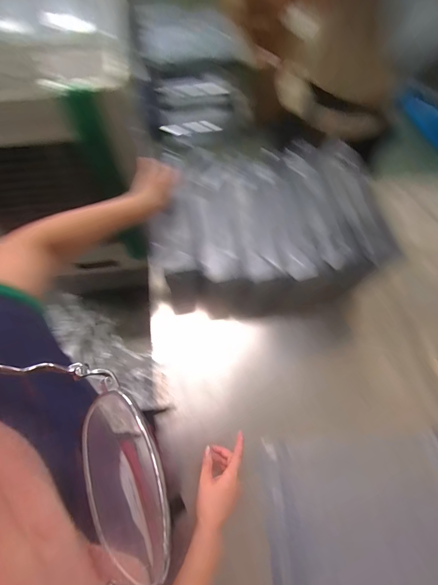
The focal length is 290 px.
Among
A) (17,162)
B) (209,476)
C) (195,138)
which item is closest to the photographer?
(209,476)

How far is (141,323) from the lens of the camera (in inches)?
57.85

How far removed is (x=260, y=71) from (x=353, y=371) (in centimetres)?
157.8

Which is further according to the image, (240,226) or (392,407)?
(392,407)

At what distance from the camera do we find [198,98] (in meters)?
1.646

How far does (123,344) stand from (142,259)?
1.612ft

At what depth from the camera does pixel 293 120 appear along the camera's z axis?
56.80 inches

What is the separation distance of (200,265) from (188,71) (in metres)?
1.279

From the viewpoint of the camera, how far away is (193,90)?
1.574m

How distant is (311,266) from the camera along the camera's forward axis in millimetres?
615

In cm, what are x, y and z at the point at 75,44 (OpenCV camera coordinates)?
(-27.1, -46.9, 54.3)

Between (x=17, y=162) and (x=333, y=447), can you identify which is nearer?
(x=333, y=447)

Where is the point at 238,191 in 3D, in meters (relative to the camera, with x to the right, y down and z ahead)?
(0.045, -0.236, 0.672)

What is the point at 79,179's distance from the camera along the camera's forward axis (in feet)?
2.777

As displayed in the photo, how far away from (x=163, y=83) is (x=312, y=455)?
5.635 ft

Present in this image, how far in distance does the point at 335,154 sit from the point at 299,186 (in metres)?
0.104

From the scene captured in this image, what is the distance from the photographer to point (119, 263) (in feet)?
3.913

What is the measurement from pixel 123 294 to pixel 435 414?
4.153ft

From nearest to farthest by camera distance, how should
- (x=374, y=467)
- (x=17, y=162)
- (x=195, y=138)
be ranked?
(x=17, y=162), (x=374, y=467), (x=195, y=138)

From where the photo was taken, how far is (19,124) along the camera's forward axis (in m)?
0.604

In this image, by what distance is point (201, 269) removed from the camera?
617mm

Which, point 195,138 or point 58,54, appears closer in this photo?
point 58,54

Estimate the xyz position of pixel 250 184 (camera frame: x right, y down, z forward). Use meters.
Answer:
(0.073, -0.254, 0.678)
